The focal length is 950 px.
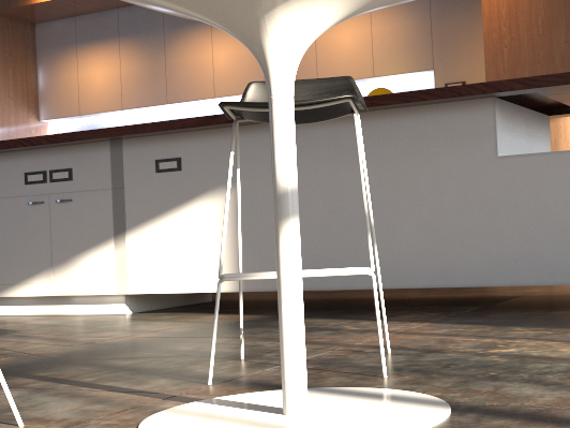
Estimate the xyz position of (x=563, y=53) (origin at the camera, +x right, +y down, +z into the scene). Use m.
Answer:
(1.76, -1.02, 5.90)

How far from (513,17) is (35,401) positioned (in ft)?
15.1

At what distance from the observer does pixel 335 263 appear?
4.36m

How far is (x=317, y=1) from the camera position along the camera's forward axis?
5.96 feet

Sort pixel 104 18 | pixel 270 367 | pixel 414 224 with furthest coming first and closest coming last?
pixel 104 18 > pixel 414 224 > pixel 270 367

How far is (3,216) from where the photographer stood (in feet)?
17.8

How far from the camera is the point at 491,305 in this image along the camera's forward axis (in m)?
4.34

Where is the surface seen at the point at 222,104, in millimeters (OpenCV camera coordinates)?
(-160, -280, 2448)

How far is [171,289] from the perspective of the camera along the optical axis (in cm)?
484

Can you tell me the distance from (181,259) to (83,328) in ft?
2.27

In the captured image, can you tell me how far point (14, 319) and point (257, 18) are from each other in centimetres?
370

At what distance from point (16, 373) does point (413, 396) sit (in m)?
1.35

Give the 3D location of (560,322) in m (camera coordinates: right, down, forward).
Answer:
(1.01, 0.40, 3.41)

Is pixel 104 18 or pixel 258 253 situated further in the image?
pixel 104 18

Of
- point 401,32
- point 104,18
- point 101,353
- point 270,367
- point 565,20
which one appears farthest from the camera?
point 104,18

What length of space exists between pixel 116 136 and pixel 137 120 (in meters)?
3.81

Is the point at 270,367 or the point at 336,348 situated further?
the point at 336,348

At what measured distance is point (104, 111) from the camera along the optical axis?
8.51 metres

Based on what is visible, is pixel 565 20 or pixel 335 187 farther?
pixel 565 20

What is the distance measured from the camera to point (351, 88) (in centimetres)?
276

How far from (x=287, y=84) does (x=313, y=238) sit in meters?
2.54

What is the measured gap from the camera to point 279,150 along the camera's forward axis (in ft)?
6.27

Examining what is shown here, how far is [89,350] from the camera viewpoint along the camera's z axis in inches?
134
